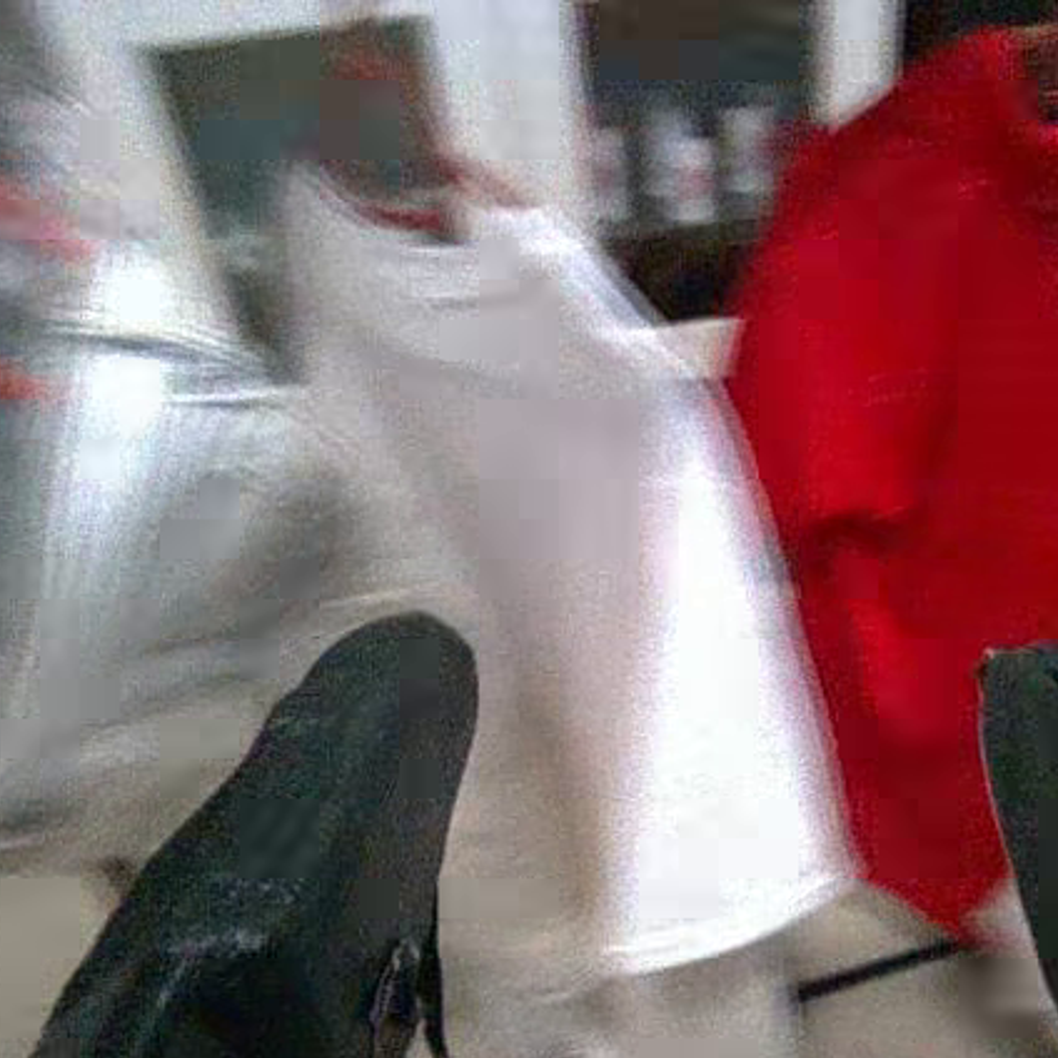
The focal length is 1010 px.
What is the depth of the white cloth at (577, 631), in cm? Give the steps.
Physical size ~ 27.1 cm
Endpoints: (464, 246), (676, 964)
Size in the image = sqrt((676 - 464)**2 + (964 - 246)**2) = 749 px
Distance from the camera = focal length * physical size / size in the image = 1010 * 27.1 / 749 = 36.5 cm
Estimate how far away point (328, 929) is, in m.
0.064
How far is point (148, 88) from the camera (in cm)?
82.9
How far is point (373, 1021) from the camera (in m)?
0.073
